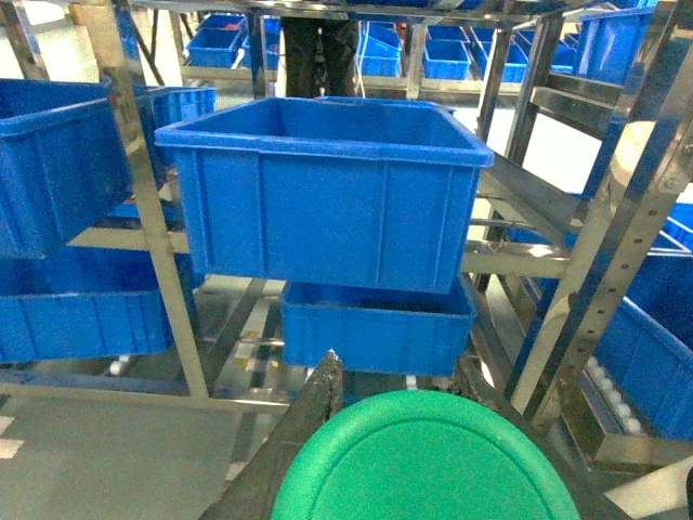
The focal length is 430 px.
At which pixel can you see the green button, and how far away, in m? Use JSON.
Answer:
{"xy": [428, 460], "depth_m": 0.064}

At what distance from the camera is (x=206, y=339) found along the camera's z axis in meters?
1.004

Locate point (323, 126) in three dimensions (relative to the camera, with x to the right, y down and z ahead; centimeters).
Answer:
(-6.5, -29.3, 88.1)

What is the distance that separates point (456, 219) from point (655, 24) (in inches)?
13.46

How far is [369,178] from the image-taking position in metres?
0.451

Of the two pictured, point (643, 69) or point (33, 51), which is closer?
point (643, 69)

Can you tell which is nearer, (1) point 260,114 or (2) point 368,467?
(2) point 368,467

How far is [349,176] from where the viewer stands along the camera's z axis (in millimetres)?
452

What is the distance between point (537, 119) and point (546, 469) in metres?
1.336

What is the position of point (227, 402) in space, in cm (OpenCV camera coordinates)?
(-27.0, 28.1, 92.0)

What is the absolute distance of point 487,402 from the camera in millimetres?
77

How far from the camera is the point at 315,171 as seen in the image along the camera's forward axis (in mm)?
451

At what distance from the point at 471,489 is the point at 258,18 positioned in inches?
49.76

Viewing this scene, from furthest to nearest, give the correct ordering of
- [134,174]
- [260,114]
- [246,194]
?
[260,114], [134,174], [246,194]

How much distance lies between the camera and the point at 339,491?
0.217 ft

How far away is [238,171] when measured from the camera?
18.06 inches

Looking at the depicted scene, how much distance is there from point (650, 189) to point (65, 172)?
0.815 metres

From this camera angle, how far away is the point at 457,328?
36.81 inches
